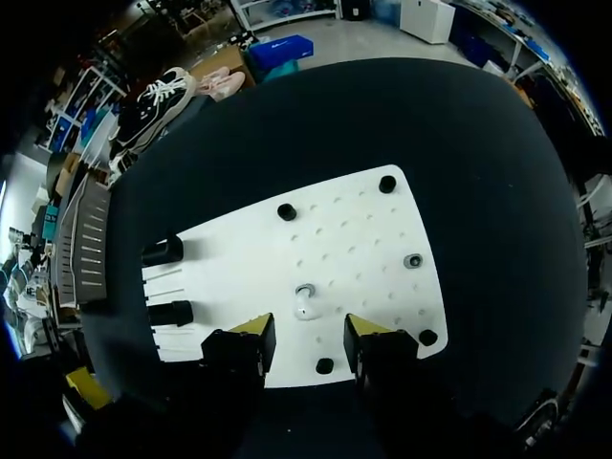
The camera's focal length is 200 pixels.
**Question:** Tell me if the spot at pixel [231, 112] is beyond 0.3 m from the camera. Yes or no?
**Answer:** no

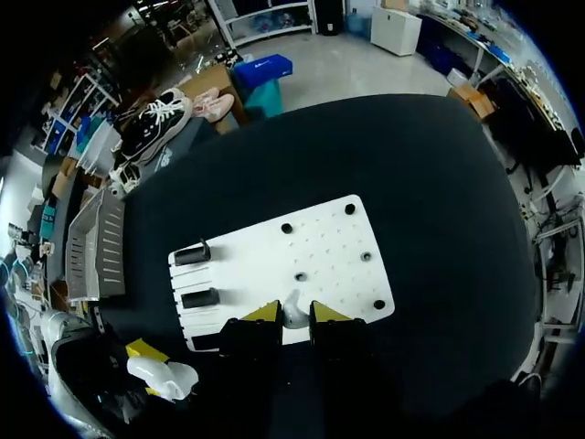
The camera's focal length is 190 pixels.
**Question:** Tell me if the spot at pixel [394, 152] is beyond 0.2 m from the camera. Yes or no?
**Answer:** yes

